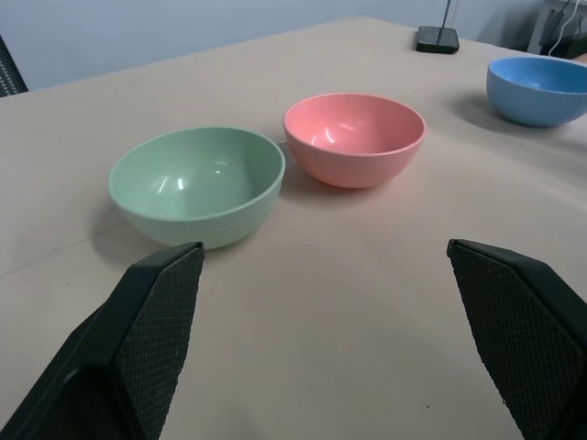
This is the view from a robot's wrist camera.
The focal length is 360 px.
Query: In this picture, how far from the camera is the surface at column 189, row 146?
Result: 340 mm
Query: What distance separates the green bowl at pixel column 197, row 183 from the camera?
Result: 334 mm
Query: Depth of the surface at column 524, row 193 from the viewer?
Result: 337 mm
